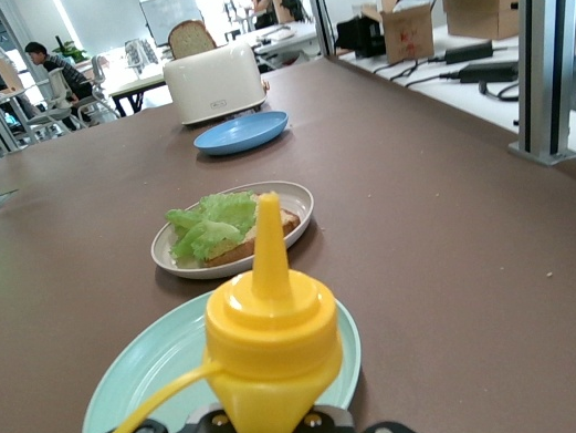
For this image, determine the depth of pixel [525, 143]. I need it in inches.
About 19.7 in.
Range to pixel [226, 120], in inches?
Roughly 43.7 in from the viewpoint.
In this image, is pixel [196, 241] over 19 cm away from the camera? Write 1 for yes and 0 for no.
1
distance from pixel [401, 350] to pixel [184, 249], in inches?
Looks like 10.4 in.
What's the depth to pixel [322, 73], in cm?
It's about 132.9 cm away.
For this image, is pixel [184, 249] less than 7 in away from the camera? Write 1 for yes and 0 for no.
0
